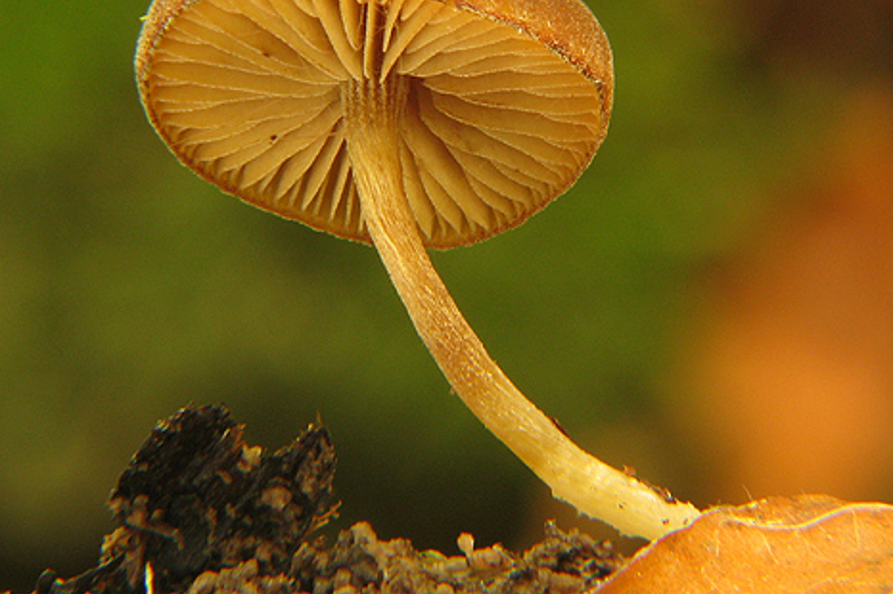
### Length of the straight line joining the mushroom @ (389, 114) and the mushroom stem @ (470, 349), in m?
They're about 0.014 m apart.

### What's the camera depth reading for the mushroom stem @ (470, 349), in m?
About 0.058 m.

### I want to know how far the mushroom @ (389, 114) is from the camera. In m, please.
Roughly 0.060 m from the viewpoint.

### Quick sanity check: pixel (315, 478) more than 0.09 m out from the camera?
no

